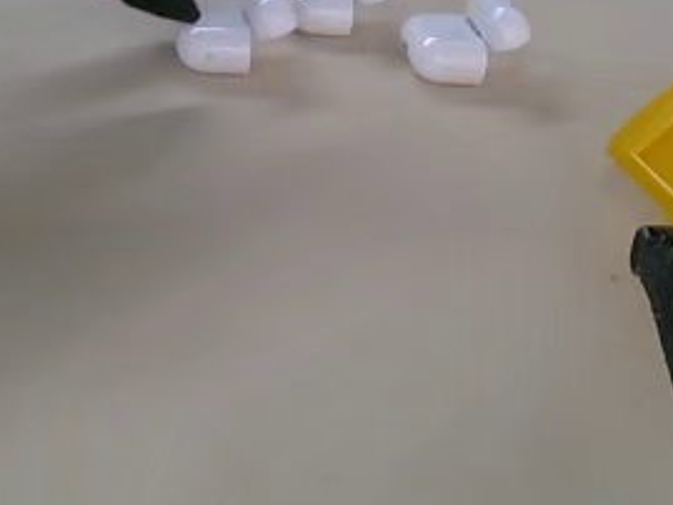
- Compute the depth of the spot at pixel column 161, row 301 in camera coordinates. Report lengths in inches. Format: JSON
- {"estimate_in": 11.5}
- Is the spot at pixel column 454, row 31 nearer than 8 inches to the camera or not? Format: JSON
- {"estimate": false}
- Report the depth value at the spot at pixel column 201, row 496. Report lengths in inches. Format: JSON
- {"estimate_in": 9.1}
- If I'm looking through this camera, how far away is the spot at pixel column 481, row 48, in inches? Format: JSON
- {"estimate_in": 18.0}
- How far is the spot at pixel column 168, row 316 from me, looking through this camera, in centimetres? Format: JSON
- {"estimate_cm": 28.8}
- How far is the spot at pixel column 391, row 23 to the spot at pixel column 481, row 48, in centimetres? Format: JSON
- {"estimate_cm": 8.2}
